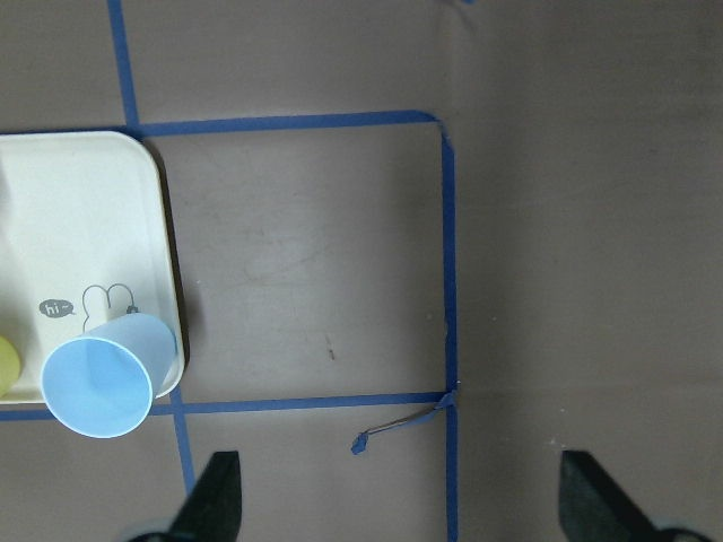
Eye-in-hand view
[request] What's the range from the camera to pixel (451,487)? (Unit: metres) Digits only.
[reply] 0.483
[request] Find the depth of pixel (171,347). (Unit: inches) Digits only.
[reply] 16.6
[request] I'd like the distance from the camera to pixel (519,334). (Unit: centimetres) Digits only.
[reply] 44.7
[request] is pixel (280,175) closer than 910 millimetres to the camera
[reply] Yes.
